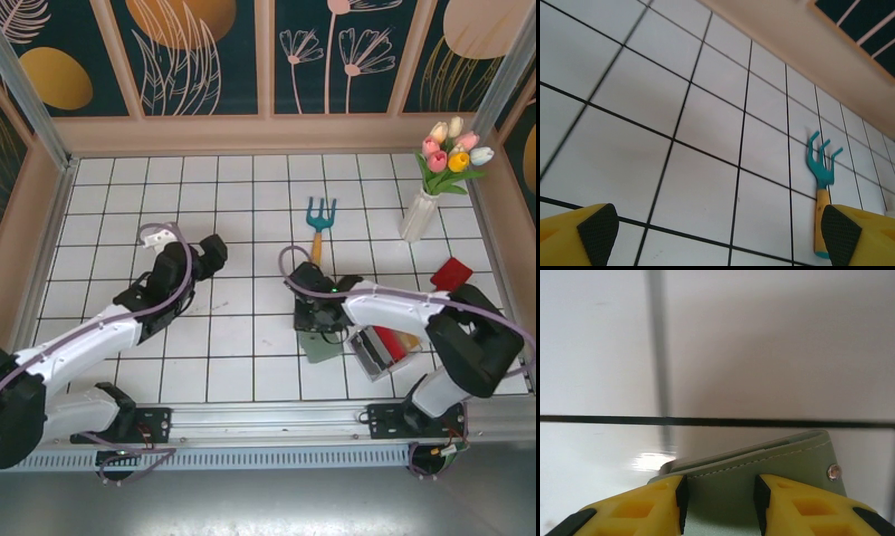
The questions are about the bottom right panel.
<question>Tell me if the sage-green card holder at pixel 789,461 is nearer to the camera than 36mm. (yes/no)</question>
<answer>No.</answer>
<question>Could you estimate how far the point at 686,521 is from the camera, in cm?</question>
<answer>9.7cm.</answer>
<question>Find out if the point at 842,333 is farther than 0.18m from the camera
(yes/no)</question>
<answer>No.</answer>
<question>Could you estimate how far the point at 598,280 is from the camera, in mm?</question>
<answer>92mm.</answer>
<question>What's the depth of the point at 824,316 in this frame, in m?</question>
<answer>0.081m.</answer>
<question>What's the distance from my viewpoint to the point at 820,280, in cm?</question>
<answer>7.9cm.</answer>
